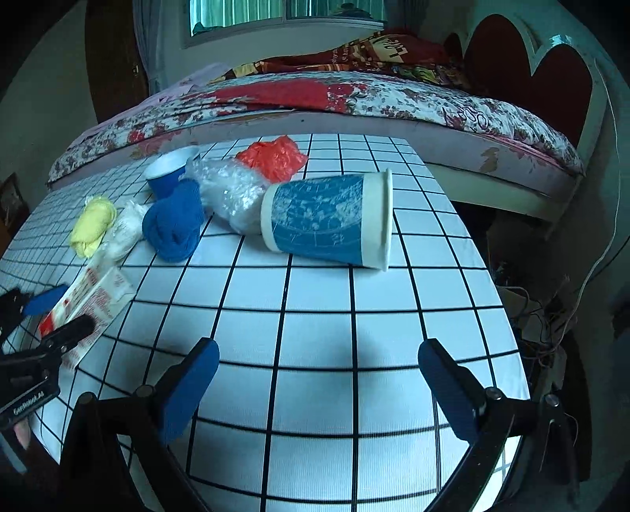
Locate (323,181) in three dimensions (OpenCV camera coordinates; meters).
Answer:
(0.004, -0.057, 0.147)

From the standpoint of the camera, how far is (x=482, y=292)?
156 millimetres

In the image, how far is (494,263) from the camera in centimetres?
69.9

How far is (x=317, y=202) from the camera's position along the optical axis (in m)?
0.142

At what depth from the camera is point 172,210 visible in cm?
14.4

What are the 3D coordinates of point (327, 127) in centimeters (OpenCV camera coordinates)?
(1.9, -28.4, 41.6)

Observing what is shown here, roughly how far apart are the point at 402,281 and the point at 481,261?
85 millimetres

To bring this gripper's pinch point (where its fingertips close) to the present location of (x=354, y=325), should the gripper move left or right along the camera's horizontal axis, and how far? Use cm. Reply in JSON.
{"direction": "right", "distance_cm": 2.2}

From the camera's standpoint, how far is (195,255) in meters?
0.193

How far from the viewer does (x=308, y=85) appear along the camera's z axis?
402mm

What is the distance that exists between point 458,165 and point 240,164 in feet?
1.652

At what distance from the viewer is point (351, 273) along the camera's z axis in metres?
0.175

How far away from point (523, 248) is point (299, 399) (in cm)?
94.3

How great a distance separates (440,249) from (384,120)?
0.354m

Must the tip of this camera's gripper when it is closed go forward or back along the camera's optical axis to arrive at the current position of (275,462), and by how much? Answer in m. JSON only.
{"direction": "back", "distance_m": 0.035}

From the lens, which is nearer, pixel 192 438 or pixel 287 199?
pixel 192 438

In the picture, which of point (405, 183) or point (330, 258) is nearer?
point (330, 258)

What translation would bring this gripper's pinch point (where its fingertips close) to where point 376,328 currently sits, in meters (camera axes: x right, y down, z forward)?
(0.036, -0.001, 0.016)

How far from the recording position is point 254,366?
0.132 metres

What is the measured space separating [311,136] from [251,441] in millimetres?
417

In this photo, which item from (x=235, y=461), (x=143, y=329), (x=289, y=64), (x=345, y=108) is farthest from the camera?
(x=289, y=64)

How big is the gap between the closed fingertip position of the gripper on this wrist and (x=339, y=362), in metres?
0.020

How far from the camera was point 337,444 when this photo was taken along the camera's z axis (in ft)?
0.331

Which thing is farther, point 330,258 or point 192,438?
point 330,258

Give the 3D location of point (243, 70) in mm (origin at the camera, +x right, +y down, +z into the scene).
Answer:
(-374, -1018, 867)

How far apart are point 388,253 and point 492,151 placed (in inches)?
21.25

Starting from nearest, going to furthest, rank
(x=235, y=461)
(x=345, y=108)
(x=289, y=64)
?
(x=235, y=461), (x=345, y=108), (x=289, y=64)
